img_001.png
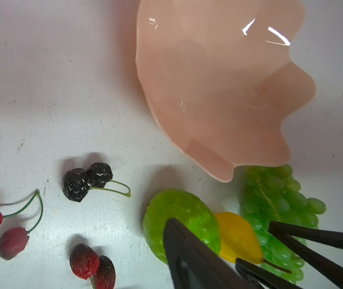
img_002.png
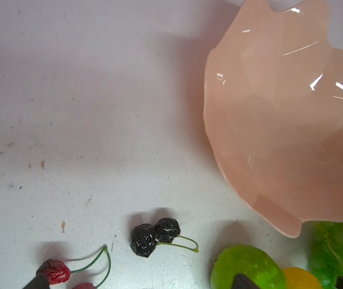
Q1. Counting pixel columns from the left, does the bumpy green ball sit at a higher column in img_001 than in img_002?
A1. No.

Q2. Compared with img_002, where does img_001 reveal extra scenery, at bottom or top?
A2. Bottom.

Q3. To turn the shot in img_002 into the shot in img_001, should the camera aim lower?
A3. Yes.

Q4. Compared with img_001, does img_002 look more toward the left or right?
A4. Left.

